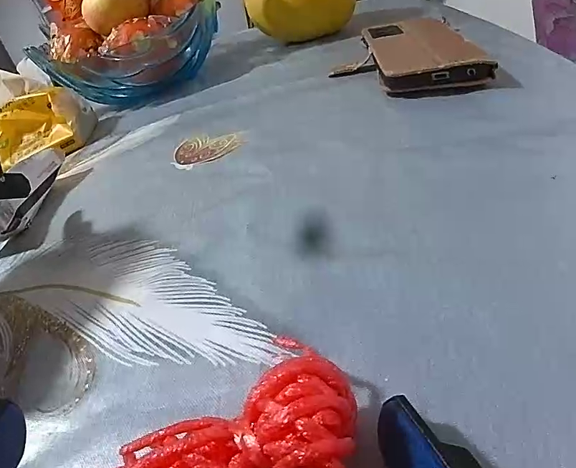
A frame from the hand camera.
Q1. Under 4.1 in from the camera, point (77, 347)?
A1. no

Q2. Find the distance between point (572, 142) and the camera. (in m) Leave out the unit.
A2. 0.205

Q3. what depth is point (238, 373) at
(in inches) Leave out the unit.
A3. 6.0

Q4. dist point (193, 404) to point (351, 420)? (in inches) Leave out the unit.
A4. 2.6

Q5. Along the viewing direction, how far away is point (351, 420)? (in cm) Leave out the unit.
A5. 10.4

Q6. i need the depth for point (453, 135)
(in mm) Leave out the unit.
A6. 238

